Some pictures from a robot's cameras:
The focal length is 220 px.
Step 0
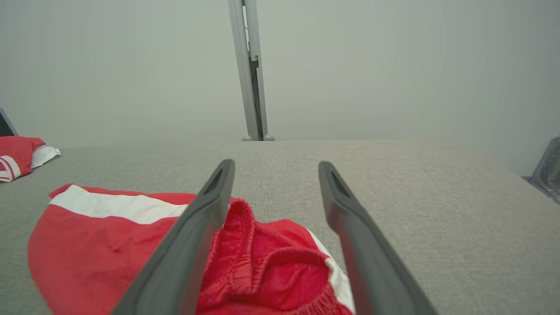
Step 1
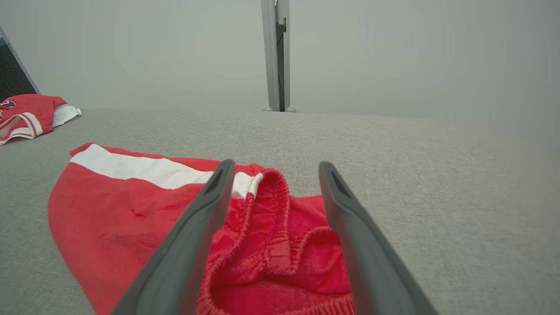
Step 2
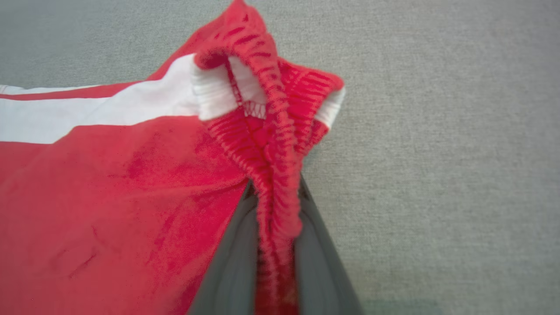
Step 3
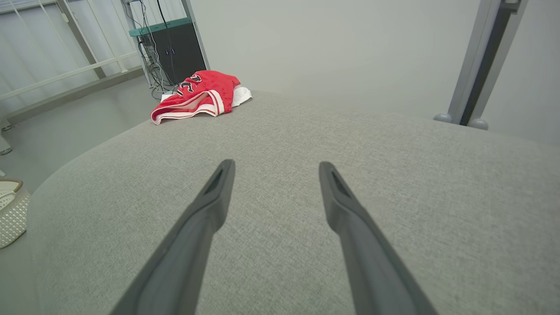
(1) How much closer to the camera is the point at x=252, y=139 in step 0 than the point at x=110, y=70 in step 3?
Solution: 138.2 cm
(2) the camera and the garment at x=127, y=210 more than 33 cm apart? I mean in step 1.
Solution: No
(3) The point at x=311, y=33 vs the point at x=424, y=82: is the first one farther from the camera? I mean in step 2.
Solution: Yes
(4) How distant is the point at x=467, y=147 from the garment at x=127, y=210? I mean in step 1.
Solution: 40.8 cm
